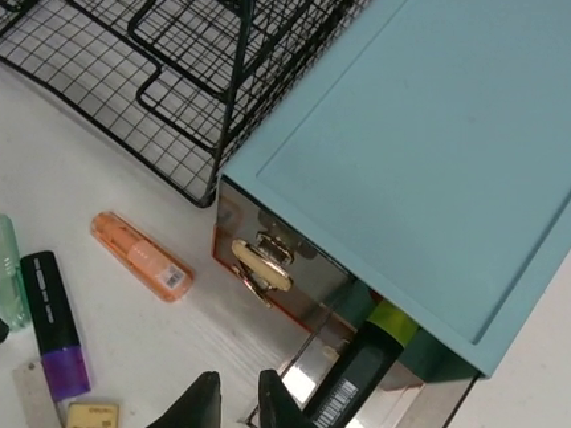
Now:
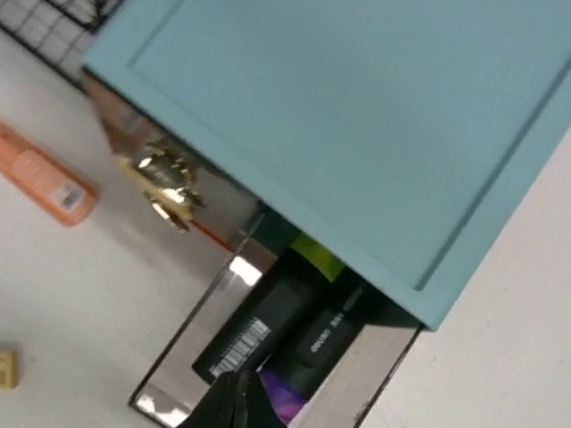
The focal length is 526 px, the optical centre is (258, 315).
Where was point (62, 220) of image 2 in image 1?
[165, 296]
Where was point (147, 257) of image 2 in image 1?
[232, 329]
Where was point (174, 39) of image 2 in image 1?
[287, 158]
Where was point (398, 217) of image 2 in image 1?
[455, 288]
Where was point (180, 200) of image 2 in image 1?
[283, 274]
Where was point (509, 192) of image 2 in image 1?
[542, 270]
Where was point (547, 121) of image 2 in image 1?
[569, 217]
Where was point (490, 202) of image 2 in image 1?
[528, 277]
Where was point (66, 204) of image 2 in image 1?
[170, 283]
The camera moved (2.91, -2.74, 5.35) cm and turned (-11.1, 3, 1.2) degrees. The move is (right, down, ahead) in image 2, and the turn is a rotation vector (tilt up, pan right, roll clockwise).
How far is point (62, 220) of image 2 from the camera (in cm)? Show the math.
Match in image 1: (165, 296)
Lens distortion: small
With the camera's turn undone = (165, 296) rotated by (11.1, -3, -1.2) degrees = (132, 193)
Shift in x = 132 − 62 = 70 px
Pixels from centre = 132 − 258 = -126 px
Depth = (focal length × move right − pixels from centre × move ahead) / shift = (526 × 2.91 − (-126) × 5.35) / 70 = (1530.66 − (-674.1)) / 70 = 2204.76 / 70 = 31.5 cm
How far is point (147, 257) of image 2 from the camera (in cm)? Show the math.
Match in image 1: (232, 329)
Lens distortion: small
With the camera's turn undone = (232, 329) rotated by (11.1, -3, -1.2) degrees = (203, 227)
Shift in x = 203 − 147 = 56 px
Pixels from centre = 203 − 258 = -55 px
Depth = (focal length × move right − pixels from centre × move ahead) / shift = (526 × 2.91 − (-55) × 5.35) / 56 = (1530.66 − (-294.25)) / 56 = 1824.91 / 56 = 32.6 cm
